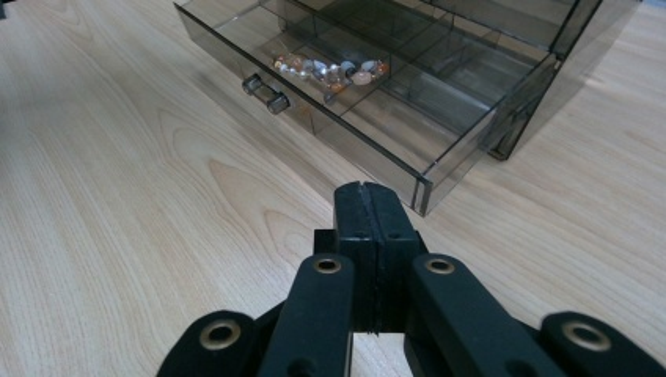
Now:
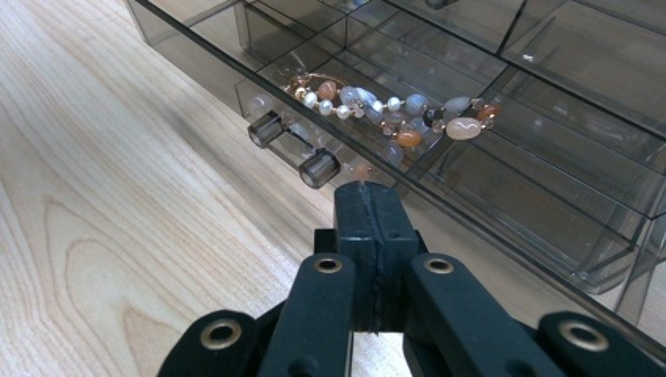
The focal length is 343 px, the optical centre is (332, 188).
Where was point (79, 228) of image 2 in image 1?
[178, 122]
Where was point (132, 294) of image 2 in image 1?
[212, 153]
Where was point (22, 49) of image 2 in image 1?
[133, 31]
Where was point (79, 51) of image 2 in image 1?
[169, 31]
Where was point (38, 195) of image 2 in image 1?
[152, 106]
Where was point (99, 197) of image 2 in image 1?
[189, 108]
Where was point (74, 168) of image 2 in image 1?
[172, 93]
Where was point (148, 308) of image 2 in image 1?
[222, 159]
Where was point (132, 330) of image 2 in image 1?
[213, 169]
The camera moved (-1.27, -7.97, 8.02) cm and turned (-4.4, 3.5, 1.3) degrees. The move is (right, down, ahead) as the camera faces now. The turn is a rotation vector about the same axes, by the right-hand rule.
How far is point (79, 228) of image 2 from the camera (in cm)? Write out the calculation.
Match in image 1: (178, 122)
Lens distortion: small
With the camera's turn undone = (178, 122) rotated by (4.4, -3.5, -1.3) degrees = (147, 96)
Parallax in y = 96 - 228 = -132 px
Pixels from centre = 96 - 188 = -92 px
Depth = (focal length * move down - pixels from centre * move ahead) / parallax = (343 * (-7.97) - (-92) * 8.02) / (-132) = (-2733.71 - (-737.84)) / (-132) = -1995.87 / (-132) = 15.1 cm
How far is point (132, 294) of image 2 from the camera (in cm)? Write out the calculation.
Match in image 1: (212, 153)
Lens distortion: small
With the camera's turn undone = (212, 153) rotated by (4.4, -3.5, -1.3) degrees = (185, 128)
Parallax in y = 128 - 294 = -166 px
Pixels from centre = 128 - 188 = -60 px
Depth = (focal length * move down - pixels from centre * move ahead) / parallax = (343 * (-7.97) - (-60) * 8.02) / (-166) = (-2733.71 - (-481.2)) / (-166) = -2252.51 / (-166) = 13.6 cm
